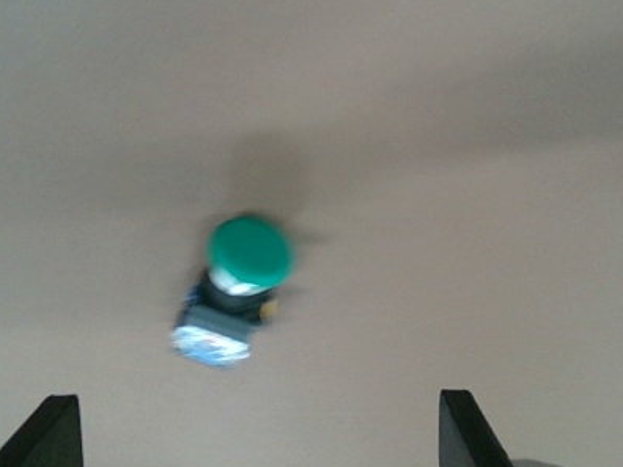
how far left-right is the green cap located at (250, 247) relative to the hand
[meters]
Answer:
Roughly 0.013 m left for the green cap located at (250, 247).
Tell me the along-axis distance from the gripper's tips to the green cap located at (250, 247). [meters]
Answer:
Around 0.111 m forward.
In the wrist camera image, does the gripper need to move up or down to point straight at the green cap located at (250, 247)?
Answer:
It's up.
